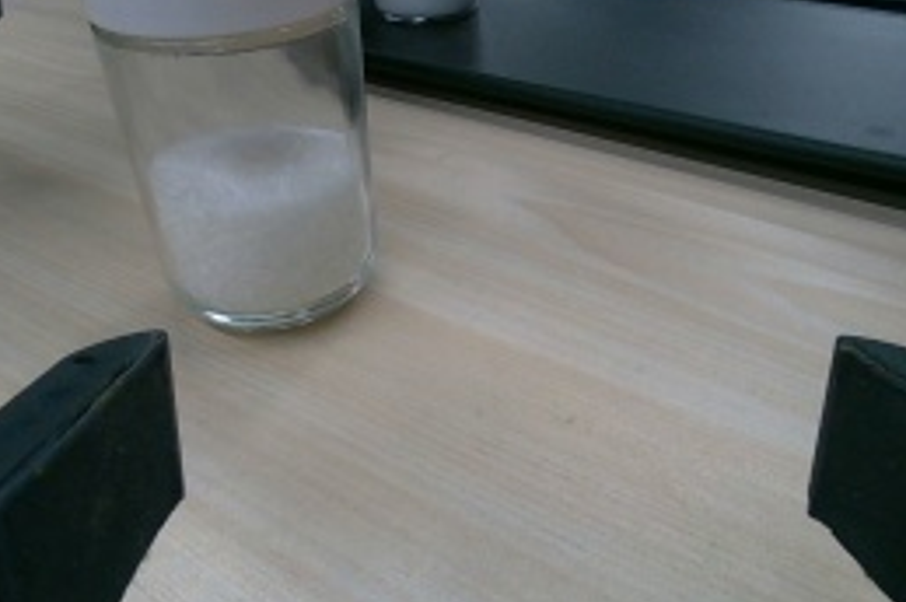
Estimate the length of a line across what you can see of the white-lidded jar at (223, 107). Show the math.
Physical size ≈ 5.6 cm
Opposite edges: (119, 118), (366, 94)
Size in pixels = sqrt((366 - 119)^2 + (118 - 94)^2) = 248 px
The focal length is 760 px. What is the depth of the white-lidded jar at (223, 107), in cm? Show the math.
Depth = focal length * physical size / size in pixels = 760 * 5.6 / 248 = 17.2 cm
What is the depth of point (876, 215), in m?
0.25
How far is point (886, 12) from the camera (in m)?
0.38
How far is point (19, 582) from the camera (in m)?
0.06
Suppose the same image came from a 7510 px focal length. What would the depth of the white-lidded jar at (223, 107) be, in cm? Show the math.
Depth = focal length * physical size / size in pixels = 7510 * 5.6 / 248 = 169.6 cm
